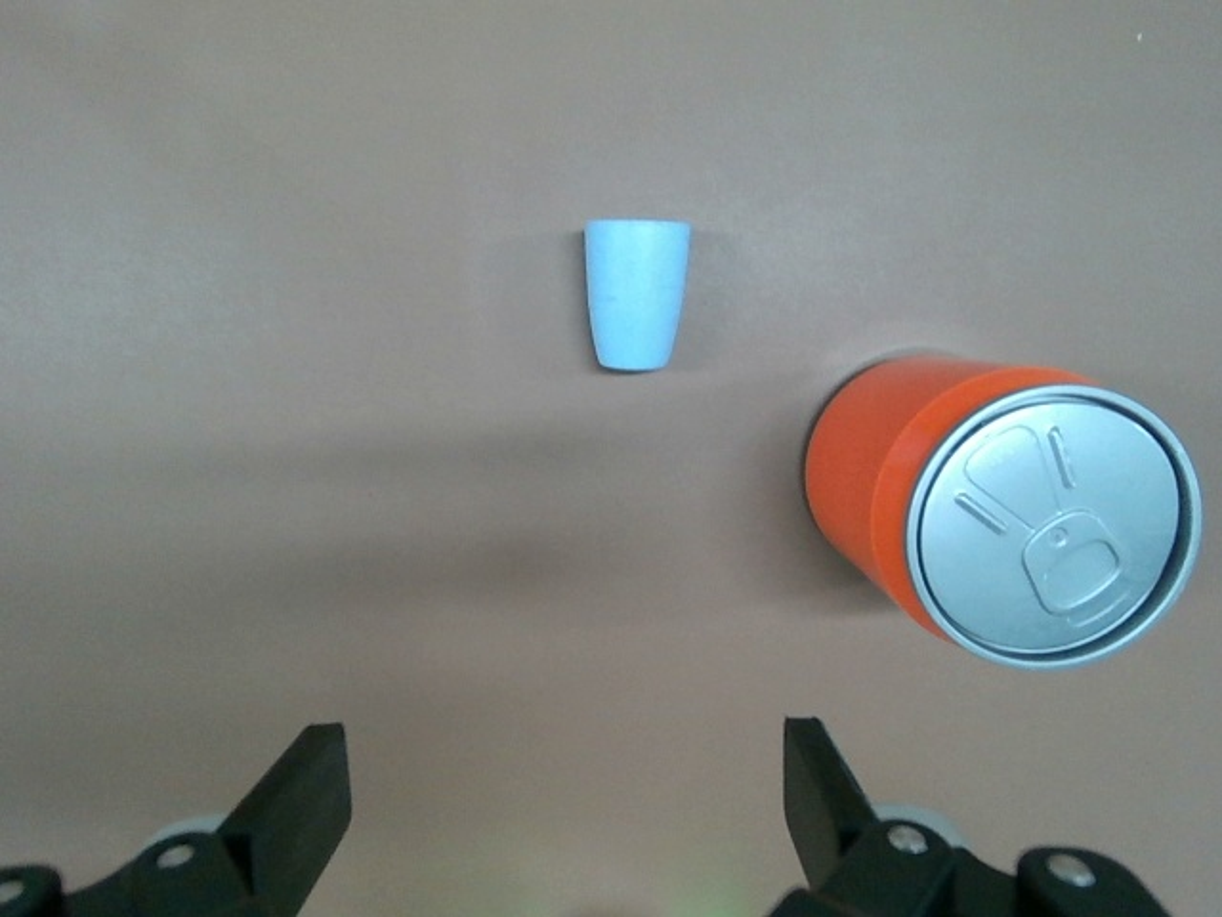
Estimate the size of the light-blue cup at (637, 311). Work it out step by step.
True size ≈ 10.7 cm
Opposite edges: (637, 220), (637, 369)
Size in the image = 369 - 220 = 149 px
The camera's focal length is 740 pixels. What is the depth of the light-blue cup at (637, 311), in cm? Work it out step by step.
Distance = focal length · true size / size in the image = 740 · 10.7 / 149 = 53.1 cm
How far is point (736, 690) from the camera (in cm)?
63.2
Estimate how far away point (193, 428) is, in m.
0.60
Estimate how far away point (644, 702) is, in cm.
63.5
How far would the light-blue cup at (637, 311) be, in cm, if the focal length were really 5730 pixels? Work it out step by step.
Distance = focal length · true size / size in the image = 5730 · 10.7 / 149 = 411.5 cm
